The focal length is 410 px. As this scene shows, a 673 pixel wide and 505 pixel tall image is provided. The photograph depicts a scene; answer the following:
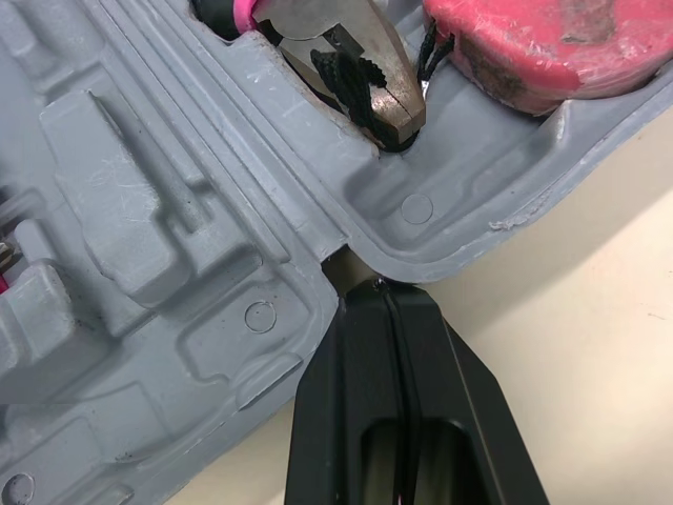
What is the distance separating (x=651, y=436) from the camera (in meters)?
0.091

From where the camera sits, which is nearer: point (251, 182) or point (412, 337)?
point (412, 337)

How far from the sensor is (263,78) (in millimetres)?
104

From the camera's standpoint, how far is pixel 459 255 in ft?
0.267

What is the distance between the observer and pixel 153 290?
9.7 centimetres

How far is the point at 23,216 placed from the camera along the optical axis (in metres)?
0.113

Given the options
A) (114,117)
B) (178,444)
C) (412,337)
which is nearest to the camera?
(412,337)

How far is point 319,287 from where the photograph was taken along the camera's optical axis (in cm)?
8.6

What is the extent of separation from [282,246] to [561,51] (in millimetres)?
72

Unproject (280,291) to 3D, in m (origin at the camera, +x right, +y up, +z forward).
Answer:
(-0.014, -0.010, 0.101)

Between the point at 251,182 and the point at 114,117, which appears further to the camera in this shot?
the point at 114,117

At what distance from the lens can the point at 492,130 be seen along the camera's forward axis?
101 millimetres

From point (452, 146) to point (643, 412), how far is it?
7.5 centimetres

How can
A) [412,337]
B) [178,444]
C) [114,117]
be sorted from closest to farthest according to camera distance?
1. [412,337]
2. [178,444]
3. [114,117]

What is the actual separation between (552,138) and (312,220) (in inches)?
2.10

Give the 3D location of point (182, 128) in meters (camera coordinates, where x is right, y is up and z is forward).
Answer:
(-0.039, 0.031, 0.104)

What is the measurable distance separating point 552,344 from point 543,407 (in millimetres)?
15

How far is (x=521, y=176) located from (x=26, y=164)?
0.133 m

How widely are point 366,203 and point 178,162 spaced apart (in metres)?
0.050

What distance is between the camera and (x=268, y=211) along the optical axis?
9.3 cm

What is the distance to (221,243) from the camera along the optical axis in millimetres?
102

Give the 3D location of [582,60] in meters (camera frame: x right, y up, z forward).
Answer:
(0.050, 0.039, 0.084)
